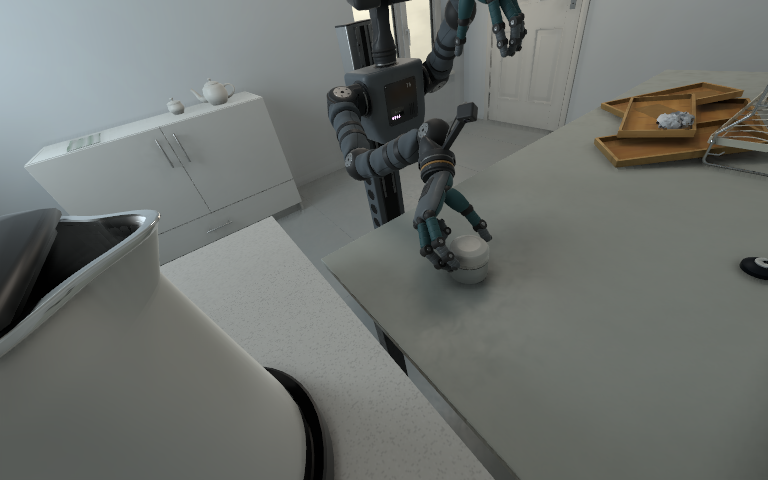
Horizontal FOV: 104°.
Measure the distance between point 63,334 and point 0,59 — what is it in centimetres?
254.5

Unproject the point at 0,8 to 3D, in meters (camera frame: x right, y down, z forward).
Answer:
(-1.883, -1.137, 1.473)

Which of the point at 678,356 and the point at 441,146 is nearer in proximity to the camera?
the point at 678,356

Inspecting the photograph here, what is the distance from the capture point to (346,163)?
0.744m

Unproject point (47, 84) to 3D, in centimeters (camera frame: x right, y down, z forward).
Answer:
(-186.2, -86.0, 166.0)

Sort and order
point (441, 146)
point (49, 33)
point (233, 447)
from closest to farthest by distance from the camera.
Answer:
point (233, 447)
point (441, 146)
point (49, 33)

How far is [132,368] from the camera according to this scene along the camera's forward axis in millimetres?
108

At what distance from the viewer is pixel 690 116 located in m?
0.679

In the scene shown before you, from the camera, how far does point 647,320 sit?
1.286ft

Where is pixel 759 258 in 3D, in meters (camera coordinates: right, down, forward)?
(0.524, 0.026, 0.419)

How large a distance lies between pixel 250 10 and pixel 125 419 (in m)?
2.638

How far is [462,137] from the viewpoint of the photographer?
3070 millimetres

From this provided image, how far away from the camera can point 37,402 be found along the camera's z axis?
8.5cm

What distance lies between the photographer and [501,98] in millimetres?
3096

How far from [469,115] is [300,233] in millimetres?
1862

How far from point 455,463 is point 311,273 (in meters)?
0.266

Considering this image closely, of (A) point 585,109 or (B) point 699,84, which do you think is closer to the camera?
(B) point 699,84

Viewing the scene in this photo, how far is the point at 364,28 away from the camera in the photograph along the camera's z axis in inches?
37.87

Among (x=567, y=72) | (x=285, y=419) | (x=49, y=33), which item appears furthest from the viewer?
(x=567, y=72)

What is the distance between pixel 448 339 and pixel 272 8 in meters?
2.574

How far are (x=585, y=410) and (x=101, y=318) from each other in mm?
415

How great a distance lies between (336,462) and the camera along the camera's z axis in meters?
0.228

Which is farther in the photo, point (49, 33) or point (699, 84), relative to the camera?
point (49, 33)
